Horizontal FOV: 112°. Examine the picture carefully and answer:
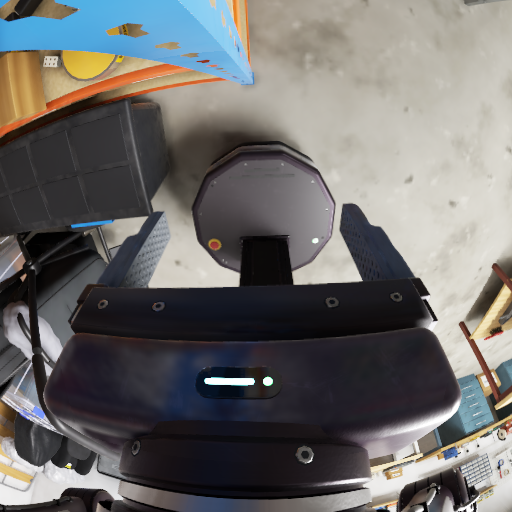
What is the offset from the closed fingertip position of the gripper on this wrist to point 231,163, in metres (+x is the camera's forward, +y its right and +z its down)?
(0.627, -0.075, -0.268)

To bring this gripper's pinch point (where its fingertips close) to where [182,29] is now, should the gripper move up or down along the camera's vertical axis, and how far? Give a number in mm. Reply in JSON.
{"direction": "up", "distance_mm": 53}

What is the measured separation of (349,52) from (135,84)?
80.6 centimetres

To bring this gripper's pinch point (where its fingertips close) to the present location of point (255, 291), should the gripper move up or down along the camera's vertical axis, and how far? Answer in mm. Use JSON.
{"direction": "down", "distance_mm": 33}

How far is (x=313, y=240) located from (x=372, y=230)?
0.844 metres

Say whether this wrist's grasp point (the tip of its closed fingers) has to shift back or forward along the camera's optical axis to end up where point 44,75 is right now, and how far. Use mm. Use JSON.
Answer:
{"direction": "forward", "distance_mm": 92}

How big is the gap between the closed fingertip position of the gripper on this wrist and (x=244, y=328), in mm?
105

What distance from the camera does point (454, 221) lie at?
117.2 cm

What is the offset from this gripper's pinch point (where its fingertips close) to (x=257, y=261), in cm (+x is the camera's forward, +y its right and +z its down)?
(67.9, 0.7, 4.1)

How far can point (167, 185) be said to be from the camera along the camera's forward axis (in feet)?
3.594

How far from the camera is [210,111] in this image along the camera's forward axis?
2.984 ft

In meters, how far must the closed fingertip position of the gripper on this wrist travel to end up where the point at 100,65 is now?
0.331

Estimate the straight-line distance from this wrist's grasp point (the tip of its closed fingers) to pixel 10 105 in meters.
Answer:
0.411

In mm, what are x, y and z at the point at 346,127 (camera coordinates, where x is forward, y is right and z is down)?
(936, 368, -523)

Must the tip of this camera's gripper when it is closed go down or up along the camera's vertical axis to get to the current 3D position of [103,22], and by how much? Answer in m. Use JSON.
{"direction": "up", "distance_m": 0.034}

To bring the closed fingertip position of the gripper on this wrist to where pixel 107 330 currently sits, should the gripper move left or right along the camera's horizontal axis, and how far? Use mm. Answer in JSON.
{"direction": "left", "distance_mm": 41}

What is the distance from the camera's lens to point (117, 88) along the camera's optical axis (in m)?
0.718

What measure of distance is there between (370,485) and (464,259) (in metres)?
2.850

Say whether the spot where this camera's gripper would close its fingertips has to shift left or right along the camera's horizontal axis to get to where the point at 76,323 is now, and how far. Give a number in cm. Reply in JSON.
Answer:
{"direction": "left", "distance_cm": 5.5}

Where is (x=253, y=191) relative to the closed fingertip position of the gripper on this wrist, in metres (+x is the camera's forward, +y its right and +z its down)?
(0.682, -0.007, -0.189)
